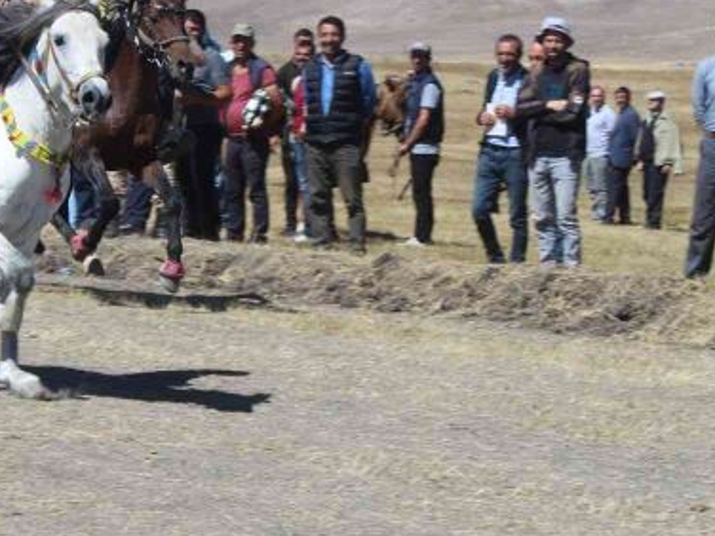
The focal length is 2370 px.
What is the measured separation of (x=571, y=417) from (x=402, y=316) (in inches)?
184

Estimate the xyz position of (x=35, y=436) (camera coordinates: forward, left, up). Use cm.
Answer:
(1065, 145, -76)

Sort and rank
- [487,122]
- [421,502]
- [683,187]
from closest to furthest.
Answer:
[421,502] → [487,122] → [683,187]

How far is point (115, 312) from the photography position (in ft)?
51.8

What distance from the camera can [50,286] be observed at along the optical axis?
56.4 ft

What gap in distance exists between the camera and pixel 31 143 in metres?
11.5

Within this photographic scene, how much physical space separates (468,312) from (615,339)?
4.43 feet

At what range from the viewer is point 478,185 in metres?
19.8

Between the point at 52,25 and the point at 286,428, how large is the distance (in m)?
2.25

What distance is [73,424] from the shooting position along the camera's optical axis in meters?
11.0

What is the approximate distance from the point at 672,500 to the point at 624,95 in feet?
72.2

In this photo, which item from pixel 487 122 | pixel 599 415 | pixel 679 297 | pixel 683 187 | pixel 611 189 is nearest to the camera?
pixel 599 415

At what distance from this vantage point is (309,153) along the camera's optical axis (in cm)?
2157

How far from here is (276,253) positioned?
61.4ft

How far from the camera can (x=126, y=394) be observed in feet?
39.8

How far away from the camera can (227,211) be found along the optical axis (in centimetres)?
2262

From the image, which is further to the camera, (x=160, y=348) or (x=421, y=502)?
(x=160, y=348)

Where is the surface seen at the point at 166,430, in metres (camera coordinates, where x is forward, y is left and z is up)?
(11.05, 0.89, -0.76)

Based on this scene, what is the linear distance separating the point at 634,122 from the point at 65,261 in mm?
14157

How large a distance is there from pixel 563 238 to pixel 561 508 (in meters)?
9.28

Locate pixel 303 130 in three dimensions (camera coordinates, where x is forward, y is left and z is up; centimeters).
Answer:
(2143, 49, 125)

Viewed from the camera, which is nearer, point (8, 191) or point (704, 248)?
point (8, 191)
